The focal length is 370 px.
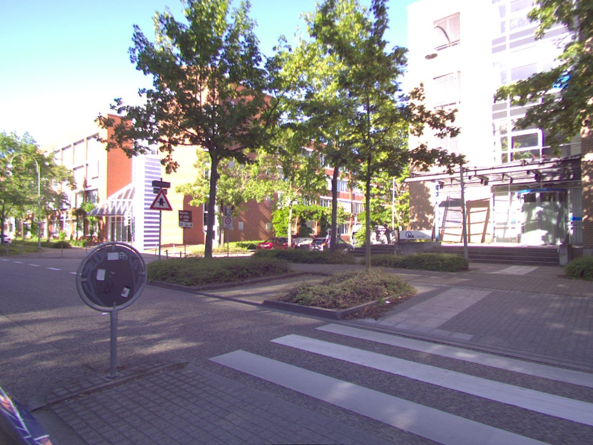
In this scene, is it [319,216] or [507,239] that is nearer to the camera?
[507,239]

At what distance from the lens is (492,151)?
2083cm

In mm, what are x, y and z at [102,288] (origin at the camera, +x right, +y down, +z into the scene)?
(-5696, 1884, 10972)

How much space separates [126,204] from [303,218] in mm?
21583

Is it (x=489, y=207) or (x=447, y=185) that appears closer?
(x=489, y=207)

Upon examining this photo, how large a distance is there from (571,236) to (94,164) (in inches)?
1875

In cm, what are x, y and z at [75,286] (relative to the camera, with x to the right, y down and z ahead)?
(-663, 188, 1126)

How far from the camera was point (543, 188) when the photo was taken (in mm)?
20468

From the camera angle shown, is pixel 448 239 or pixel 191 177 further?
pixel 191 177

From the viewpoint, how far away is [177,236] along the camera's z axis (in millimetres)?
40060

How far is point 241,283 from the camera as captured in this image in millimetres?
11038

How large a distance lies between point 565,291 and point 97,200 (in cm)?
4794

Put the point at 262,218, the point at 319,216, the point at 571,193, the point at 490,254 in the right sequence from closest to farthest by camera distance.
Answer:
the point at 490,254 → the point at 571,193 → the point at 262,218 → the point at 319,216

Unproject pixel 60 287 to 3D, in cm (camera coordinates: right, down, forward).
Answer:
(-689, 185, 1095)

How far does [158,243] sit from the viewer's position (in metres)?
35.4

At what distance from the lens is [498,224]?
811 inches

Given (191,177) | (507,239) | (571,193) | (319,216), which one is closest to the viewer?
(571,193)

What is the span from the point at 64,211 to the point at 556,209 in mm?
56818

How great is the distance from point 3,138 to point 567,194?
4259 cm

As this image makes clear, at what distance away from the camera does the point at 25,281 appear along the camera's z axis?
489 inches

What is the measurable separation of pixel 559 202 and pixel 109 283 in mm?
20134

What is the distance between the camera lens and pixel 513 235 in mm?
20091

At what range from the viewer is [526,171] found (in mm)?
15547
